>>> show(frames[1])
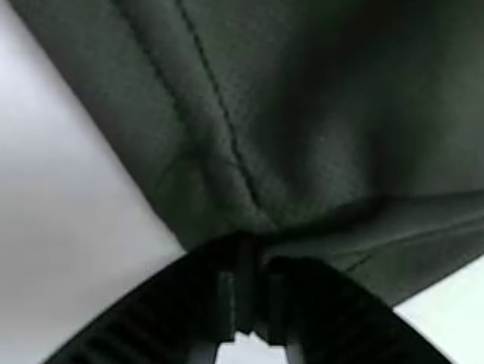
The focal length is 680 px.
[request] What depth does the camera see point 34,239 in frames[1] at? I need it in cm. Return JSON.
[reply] {"result_cm": 11.9}
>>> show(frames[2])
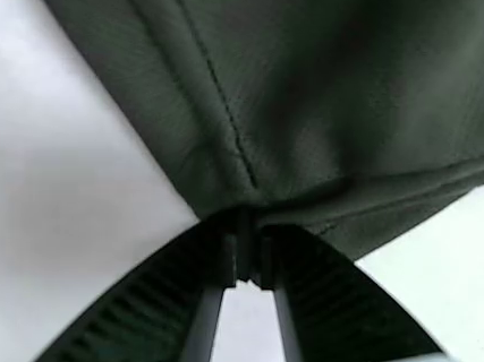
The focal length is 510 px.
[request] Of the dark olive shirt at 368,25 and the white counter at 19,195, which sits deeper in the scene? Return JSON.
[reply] {"result": "white counter"}
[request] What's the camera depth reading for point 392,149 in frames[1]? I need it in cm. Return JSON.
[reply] {"result_cm": 10.6}
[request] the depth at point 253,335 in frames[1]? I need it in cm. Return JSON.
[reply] {"result_cm": 12.6}
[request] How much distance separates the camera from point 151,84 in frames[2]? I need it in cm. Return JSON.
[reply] {"result_cm": 10.5}
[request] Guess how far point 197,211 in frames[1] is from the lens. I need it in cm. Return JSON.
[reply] {"result_cm": 11.6}
